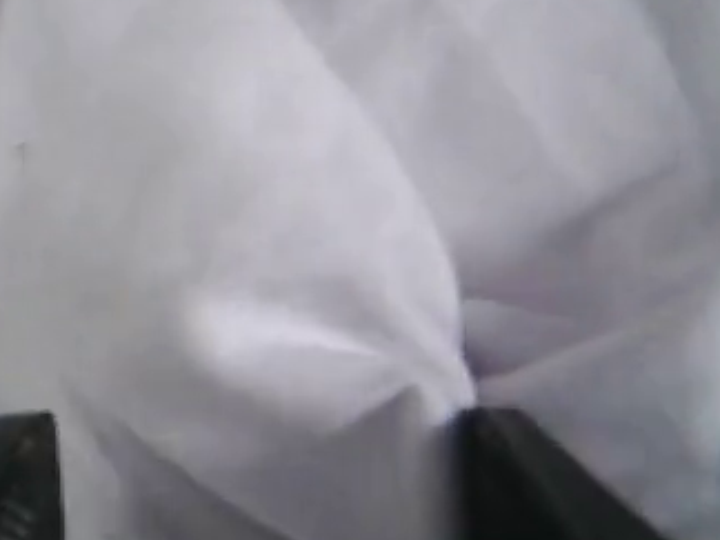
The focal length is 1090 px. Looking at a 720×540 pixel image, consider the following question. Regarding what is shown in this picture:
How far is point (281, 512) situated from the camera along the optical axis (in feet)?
0.503

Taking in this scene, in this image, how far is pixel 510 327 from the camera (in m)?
0.157

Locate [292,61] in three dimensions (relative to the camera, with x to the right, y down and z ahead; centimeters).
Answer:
(-0.9, -2.9, 15.2)

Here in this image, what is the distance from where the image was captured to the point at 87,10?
15.1 cm

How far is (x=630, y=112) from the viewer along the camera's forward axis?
6.06 inches

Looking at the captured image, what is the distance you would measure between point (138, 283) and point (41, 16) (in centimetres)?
4.1

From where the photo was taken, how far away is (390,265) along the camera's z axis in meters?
0.153

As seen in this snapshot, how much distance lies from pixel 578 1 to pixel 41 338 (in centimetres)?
9.0

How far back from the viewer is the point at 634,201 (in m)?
0.155

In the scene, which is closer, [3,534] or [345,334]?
[3,534]

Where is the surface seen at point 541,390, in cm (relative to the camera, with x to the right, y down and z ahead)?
(2.4, 1.6, 15.5)

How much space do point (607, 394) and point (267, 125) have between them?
0.193 ft

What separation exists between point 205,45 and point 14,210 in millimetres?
37

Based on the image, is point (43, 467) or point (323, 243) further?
point (323, 243)

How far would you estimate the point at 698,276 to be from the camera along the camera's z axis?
155 millimetres

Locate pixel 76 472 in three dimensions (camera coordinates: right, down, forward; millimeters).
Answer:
(-41, 29, 159)

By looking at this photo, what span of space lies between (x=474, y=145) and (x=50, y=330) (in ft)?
0.218

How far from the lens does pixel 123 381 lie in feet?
0.511

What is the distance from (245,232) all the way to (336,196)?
14 millimetres

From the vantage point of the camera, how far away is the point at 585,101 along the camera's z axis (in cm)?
15.4
